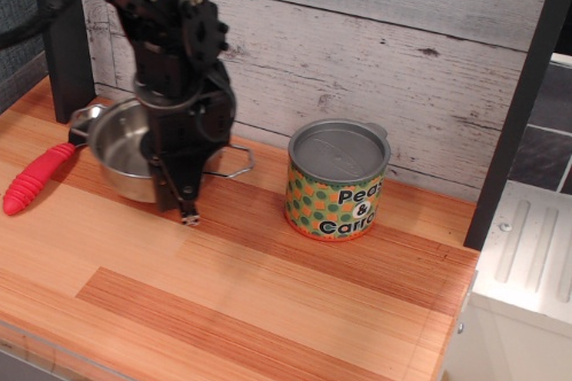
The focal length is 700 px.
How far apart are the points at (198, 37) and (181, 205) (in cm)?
11.0
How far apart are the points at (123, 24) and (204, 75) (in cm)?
5.1
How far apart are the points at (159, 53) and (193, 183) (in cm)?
8.2
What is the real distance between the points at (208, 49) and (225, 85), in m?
0.031
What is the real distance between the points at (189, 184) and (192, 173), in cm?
0.8
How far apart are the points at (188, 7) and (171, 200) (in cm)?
16.3
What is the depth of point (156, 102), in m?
0.386
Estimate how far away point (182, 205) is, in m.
0.426
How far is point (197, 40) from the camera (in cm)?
35.2
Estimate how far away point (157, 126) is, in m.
0.404
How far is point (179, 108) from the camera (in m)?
0.386
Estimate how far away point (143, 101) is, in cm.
38.7
